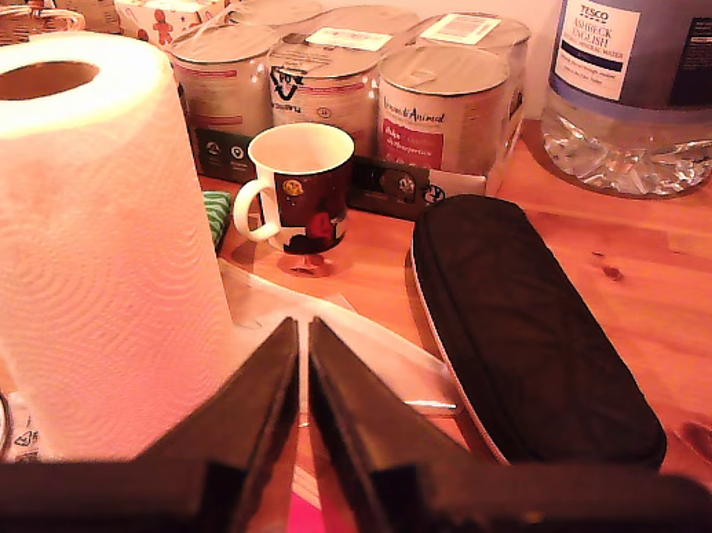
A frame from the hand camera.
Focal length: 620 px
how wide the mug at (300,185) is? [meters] 0.076 meters.
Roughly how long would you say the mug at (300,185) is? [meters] 0.107 meters.
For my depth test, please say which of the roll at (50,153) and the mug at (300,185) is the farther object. The mug.
